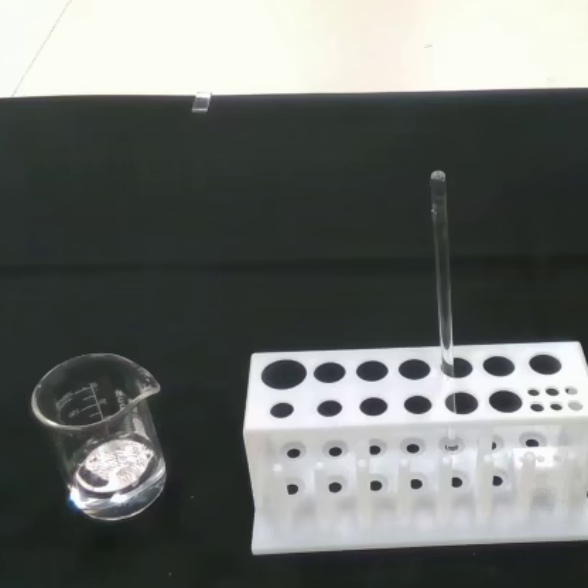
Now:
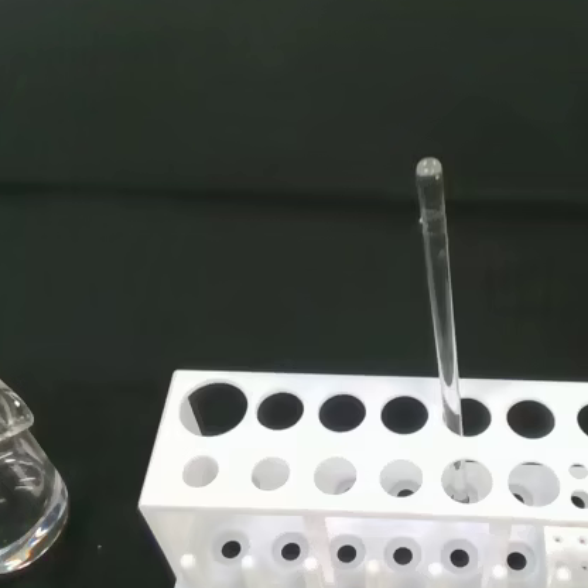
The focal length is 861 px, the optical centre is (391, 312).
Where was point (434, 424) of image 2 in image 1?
[435, 373]
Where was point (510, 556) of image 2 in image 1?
[491, 479]
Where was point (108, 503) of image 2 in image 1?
[194, 469]
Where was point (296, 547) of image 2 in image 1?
[337, 486]
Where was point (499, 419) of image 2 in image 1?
[478, 367]
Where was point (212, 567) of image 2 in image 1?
[281, 498]
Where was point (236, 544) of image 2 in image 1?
[294, 487]
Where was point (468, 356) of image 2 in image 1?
hidden
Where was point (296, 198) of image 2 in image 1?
[304, 264]
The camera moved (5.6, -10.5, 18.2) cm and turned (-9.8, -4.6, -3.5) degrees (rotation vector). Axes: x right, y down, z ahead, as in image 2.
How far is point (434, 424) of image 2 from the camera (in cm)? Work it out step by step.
Same point in image 1: (435, 373)
Lens distortion: small
With the camera's turn undone = (435, 373) rotated by (9.8, 4.6, 3.5) degrees = (506, 230)
Shift in y = 230 - 424 = -194 px
Pixels from centre = 230 - 312 = -82 px
Depth = (focal length * move down - pixels from centre * move ahead) / shift = (861 * (-10.5) - (-82) * 18.2) / (-194) = (-9040.5 - (-1492.4)) / (-194) = -7548.1 / (-194) = 38.9 cm
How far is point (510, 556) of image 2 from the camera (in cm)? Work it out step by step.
Same point in image 1: (491, 479)
Lens distortion: small
With the camera's turn undone = (491, 479) rotated by (9.8, 4.6, 3.5) degrees = (554, 339)
Shift in y = 339 - 556 = -217 px
Pixels from centre = 339 - 312 = 27 px
Depth = (focal length * move down - pixels from centre * move ahead) / shift = (861 * (-10.5) - 27 * 18.2) / (-217) = (-9040.5 - 491.4) / (-217) = -9531.9 / (-217) = 43.9 cm
